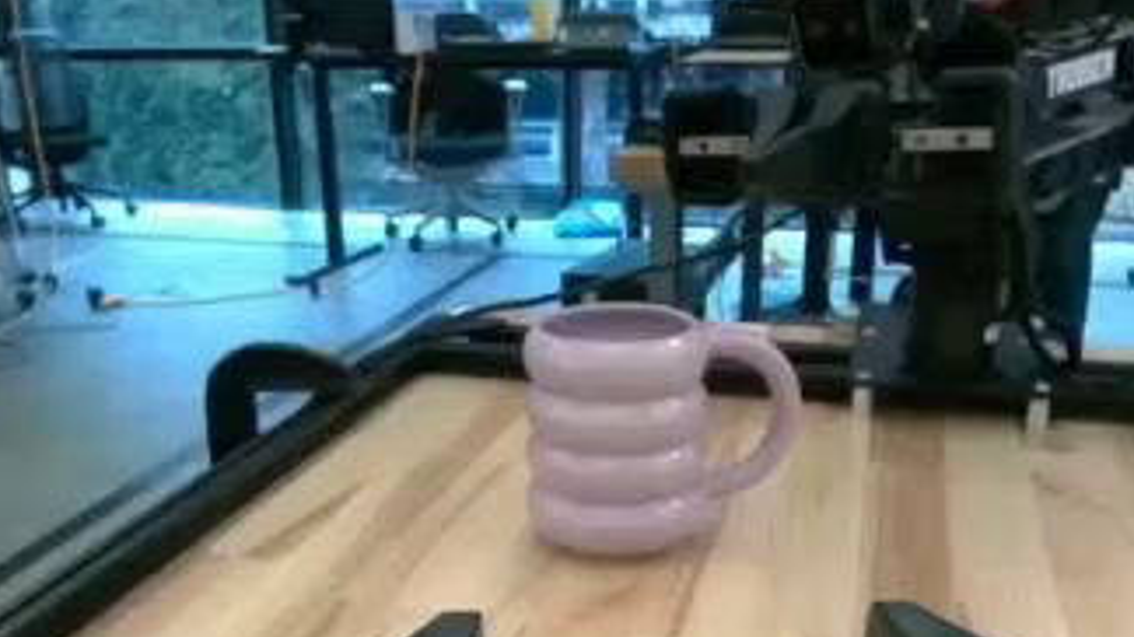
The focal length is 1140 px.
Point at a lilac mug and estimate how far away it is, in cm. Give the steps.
Pixel: (628, 484)
Opposite edges: (663, 309), (663, 547)
Size in the image = 547 - 309 = 238 px
True size ≈ 11.7 cm
Distance from the camera = focal length * true size / size in the image = 1140 * 11.7 / 238 = 56.0 cm
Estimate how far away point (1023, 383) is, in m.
0.71
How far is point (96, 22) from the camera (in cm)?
476.4
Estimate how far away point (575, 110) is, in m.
4.59
